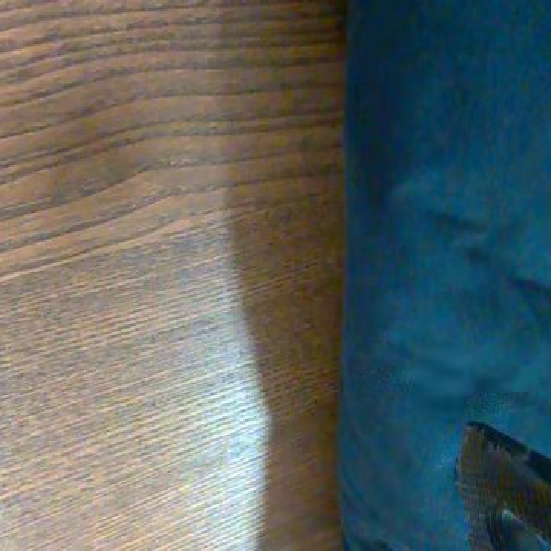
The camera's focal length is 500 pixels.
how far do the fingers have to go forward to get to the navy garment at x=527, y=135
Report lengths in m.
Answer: 0.081 m
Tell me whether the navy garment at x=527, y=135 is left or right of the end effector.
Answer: right
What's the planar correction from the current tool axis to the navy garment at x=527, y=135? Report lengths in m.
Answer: right: 0.093 m, up: 0.045 m
